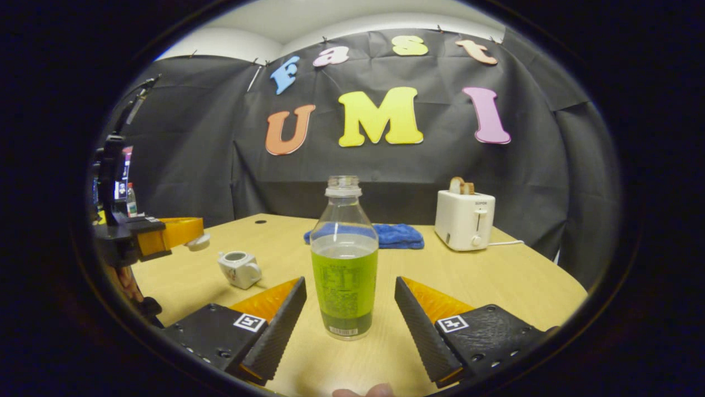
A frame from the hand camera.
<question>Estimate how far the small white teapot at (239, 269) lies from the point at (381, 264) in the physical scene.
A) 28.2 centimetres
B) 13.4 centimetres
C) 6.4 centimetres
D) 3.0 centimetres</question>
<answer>A) 28.2 centimetres</answer>
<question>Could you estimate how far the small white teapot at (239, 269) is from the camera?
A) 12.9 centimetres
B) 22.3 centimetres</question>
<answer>B) 22.3 centimetres</answer>
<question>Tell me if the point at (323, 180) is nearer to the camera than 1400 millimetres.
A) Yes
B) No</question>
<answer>A) Yes</answer>
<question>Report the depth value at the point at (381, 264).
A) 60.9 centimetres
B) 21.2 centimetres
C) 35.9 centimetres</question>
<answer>C) 35.9 centimetres</answer>
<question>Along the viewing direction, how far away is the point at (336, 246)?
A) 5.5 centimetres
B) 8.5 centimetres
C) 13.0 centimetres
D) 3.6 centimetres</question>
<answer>C) 13.0 centimetres</answer>
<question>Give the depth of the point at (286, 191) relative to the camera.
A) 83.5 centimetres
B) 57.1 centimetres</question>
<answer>A) 83.5 centimetres</answer>
